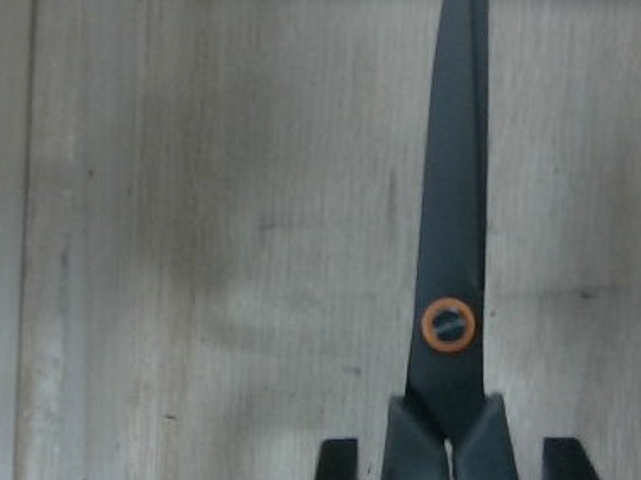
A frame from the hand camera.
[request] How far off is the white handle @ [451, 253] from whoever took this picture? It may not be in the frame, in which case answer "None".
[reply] None
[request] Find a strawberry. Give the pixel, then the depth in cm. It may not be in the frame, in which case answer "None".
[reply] None
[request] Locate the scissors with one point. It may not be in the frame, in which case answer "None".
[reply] [448, 202]
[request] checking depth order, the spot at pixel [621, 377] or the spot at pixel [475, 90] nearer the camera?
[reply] The spot at pixel [475, 90].
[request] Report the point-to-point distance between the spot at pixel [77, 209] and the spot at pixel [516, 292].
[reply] Around 10.5 cm.
